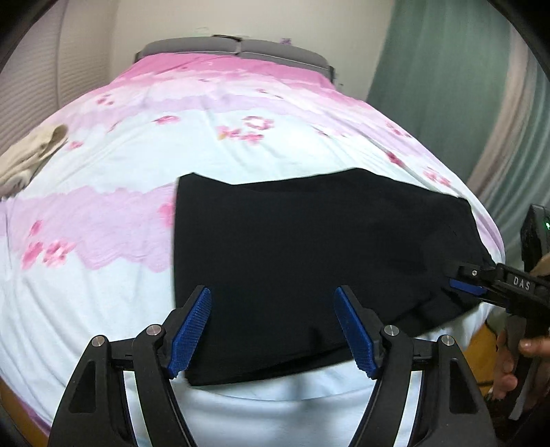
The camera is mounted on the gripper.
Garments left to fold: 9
How far away from the viewer does pixel <247, 275> sit in meters?
=> 0.185
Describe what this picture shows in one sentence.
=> A black garment lies spread out on a bed with a pink and white floral cover, with black gripper jaws in the foreground and another gripper held by a hand at the right.
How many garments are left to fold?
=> There are 9 garments left to fold.
What distance is pixel <186, 138> from the camera at in meters?
=> 0.325
distance from pixel <386, 115> to pixel <373, 374> in meters?
=> 2.373
Please report the distance between the lens and the pants at <309, 254>. (in meters)
=> 0.212
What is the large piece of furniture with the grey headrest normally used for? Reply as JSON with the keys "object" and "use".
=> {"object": "bed", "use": "sleeping"}
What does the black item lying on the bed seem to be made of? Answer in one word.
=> Fabric
